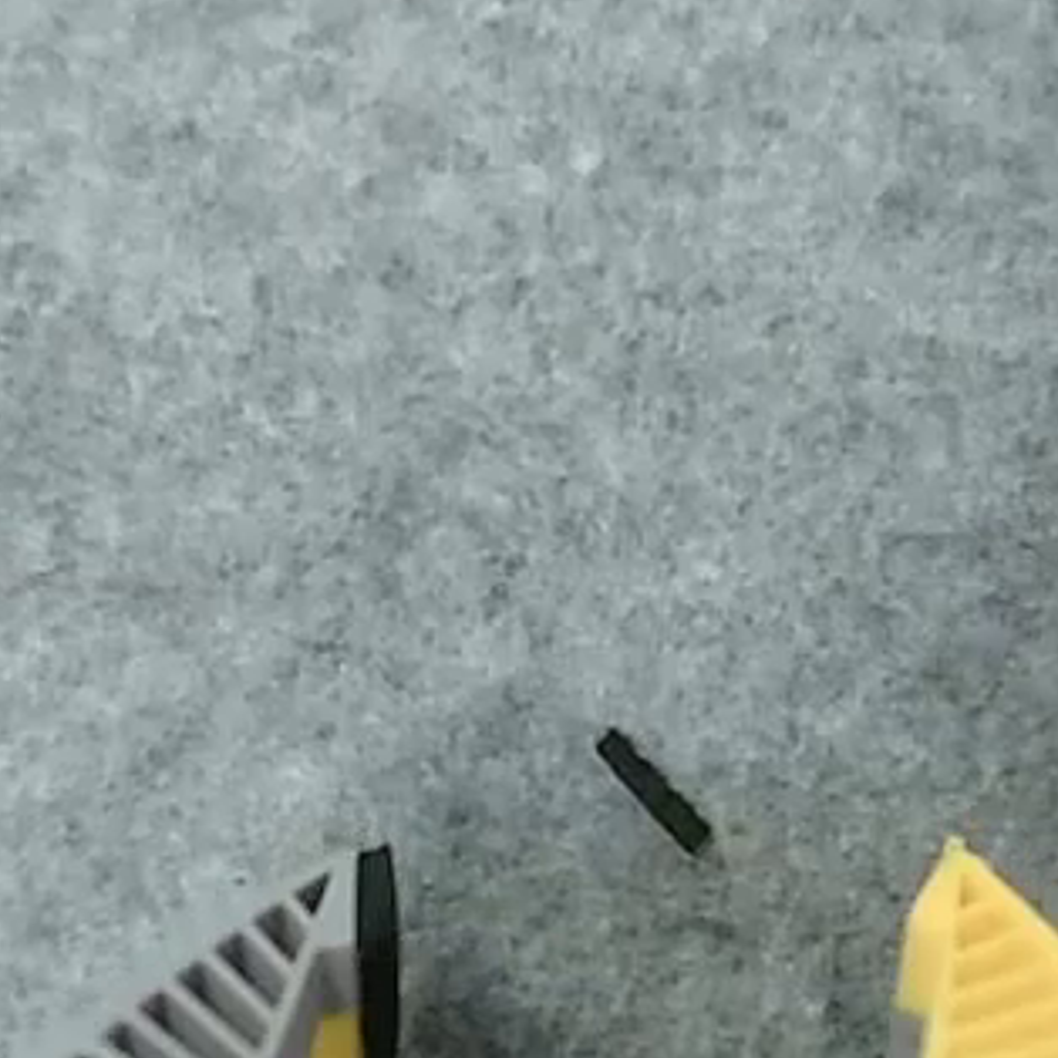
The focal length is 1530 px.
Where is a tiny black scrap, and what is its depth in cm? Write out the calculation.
Pixel: (651, 796)
Edges: (603, 736), (706, 847)
Size in the image = sqrt((706 - 603)^2 + (847 - 736)^2) = 151 px
True size: about 1.3 cm
Distance from the camera = focal length * true size / size in the image = 1530 * 1.3 / 151 = 13.2 cm
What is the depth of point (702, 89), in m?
0.141
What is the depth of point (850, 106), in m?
0.141
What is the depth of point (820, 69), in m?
0.141
